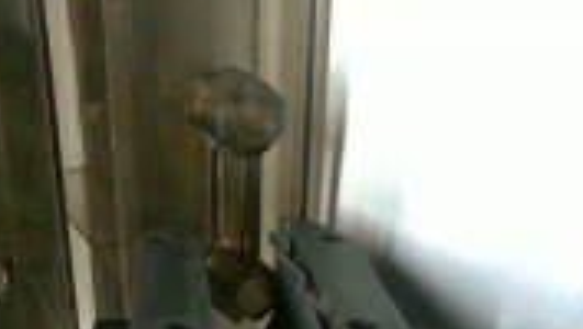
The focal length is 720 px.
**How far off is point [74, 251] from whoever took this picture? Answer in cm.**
9.9 cm

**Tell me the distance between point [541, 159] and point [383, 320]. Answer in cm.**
2.3 cm

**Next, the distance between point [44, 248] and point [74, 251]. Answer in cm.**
0.4 cm

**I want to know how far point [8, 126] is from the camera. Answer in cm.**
9.0 cm

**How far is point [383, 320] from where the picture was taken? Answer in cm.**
7.5 cm

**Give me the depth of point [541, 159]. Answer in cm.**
8.0 cm

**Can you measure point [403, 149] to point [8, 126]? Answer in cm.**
5.2 cm

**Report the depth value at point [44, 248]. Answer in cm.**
9.7 cm

